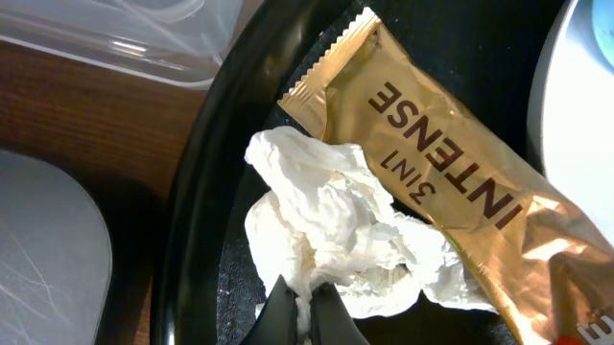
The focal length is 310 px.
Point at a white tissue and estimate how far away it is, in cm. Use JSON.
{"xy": [329, 234], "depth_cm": 8.3}
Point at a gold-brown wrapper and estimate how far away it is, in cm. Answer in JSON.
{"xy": [366, 101], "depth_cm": 9.9}
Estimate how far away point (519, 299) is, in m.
0.080
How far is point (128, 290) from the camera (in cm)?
11.9
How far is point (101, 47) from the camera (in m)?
0.112
